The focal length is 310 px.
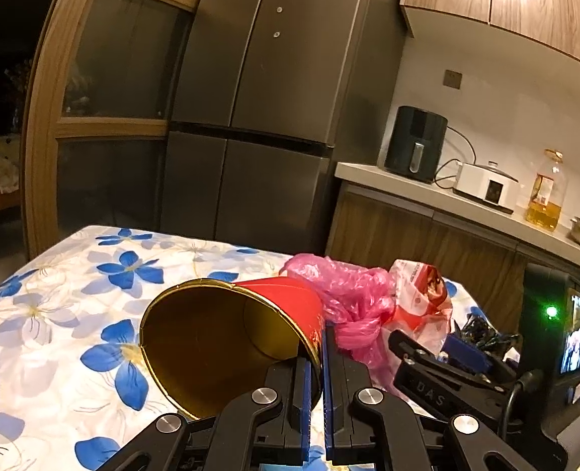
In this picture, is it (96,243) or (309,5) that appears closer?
(96,243)

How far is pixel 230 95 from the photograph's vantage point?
977mm

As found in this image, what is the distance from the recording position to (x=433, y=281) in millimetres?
299

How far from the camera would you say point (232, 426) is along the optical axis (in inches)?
2.61

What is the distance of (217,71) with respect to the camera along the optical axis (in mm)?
988

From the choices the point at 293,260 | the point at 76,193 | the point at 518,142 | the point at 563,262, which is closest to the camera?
the point at 293,260

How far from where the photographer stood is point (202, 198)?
112.2 cm

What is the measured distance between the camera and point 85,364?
0.200 meters

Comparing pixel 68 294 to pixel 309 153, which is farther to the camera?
pixel 309 153

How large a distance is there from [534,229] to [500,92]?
2.676 feet

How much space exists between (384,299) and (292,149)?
29.34 inches

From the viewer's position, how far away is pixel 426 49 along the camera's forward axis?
47.83 inches

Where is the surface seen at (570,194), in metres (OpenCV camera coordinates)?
(1.325, -0.241, 0.998)

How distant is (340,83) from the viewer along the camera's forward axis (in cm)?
80.8

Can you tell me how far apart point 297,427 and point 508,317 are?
1.034 metres

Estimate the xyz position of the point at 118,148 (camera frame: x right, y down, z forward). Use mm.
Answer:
(-691, -362, 1062)

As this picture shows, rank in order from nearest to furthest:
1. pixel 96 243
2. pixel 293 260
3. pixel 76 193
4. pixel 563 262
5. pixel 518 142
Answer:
pixel 293 260 → pixel 96 243 → pixel 563 262 → pixel 76 193 → pixel 518 142

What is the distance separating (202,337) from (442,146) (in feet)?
4.330

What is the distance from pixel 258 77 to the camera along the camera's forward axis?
91.4cm

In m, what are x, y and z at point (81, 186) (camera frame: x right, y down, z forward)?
(-0.792, -0.203, 0.957)

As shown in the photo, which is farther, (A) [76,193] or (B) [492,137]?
(B) [492,137]

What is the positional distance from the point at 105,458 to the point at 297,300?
16.8 cm

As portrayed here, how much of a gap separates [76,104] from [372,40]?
1051 mm
